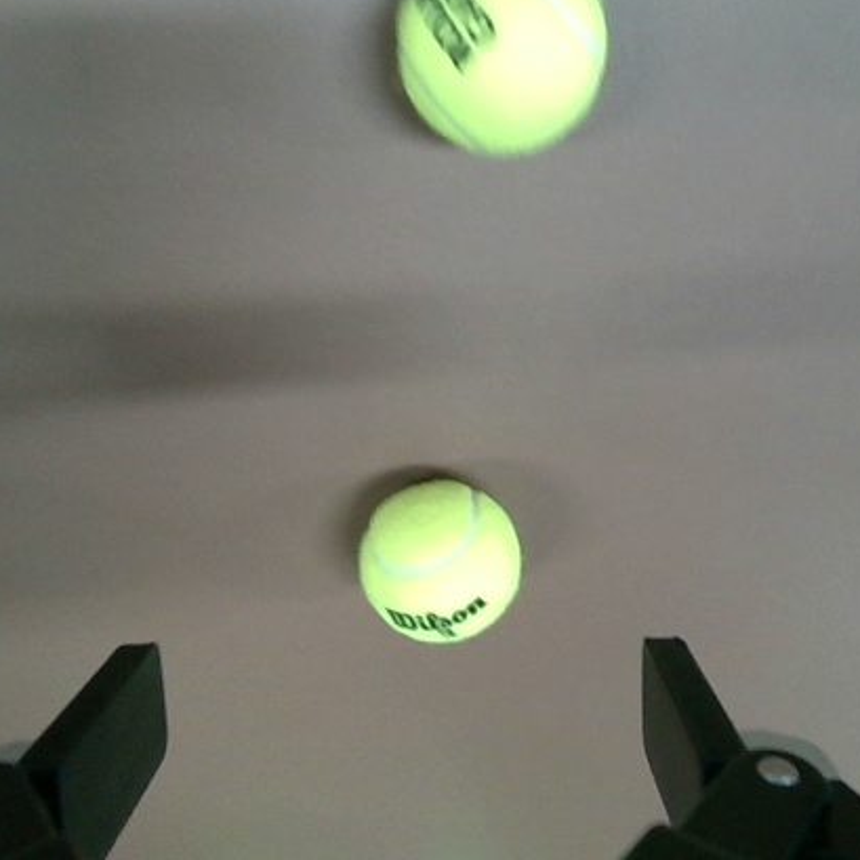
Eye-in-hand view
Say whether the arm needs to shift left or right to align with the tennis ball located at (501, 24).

right

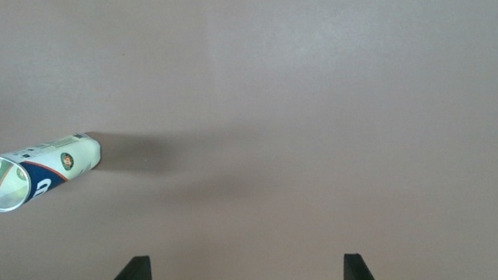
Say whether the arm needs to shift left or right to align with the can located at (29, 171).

left

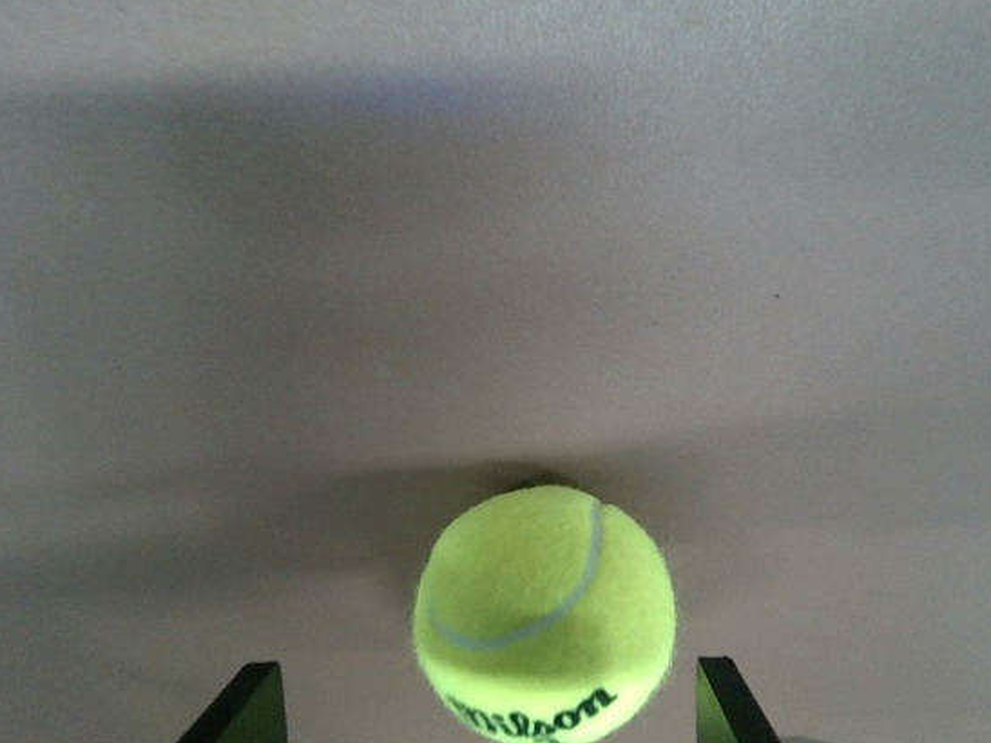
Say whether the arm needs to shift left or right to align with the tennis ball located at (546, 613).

right

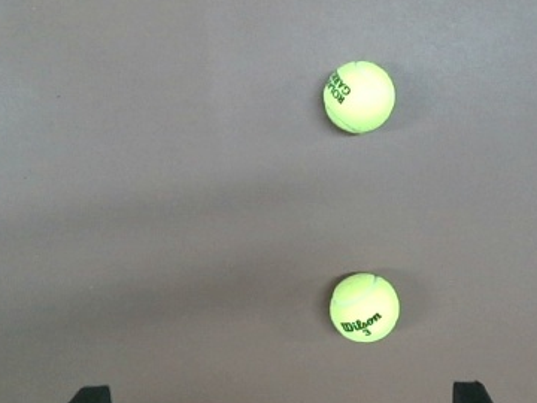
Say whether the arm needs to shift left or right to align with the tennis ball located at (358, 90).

right

